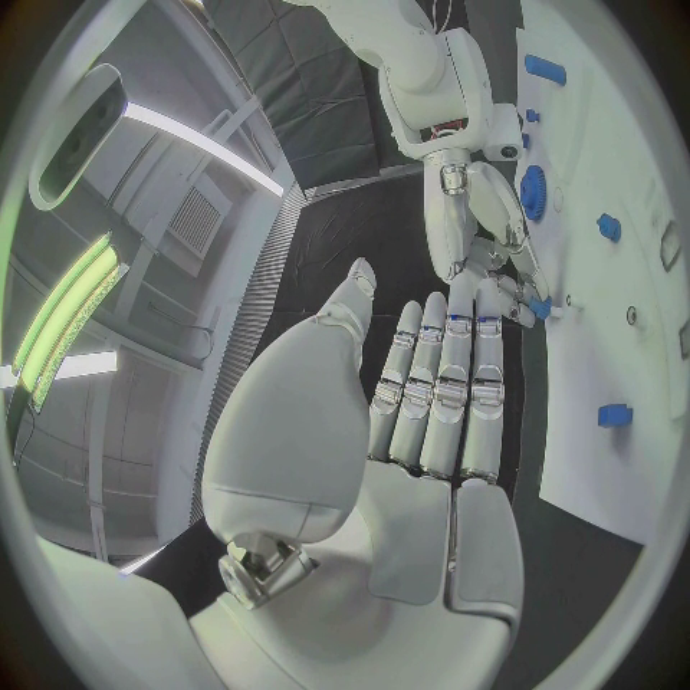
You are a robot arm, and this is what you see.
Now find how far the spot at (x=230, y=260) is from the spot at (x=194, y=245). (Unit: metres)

0.448 metres.

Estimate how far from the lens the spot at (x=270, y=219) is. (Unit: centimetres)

167.1 centimetres.

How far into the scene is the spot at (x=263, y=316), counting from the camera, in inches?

52.1 inches.

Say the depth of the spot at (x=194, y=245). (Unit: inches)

65.1 inches.

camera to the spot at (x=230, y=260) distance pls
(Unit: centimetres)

191.6 centimetres.

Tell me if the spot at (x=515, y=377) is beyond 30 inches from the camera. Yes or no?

No.

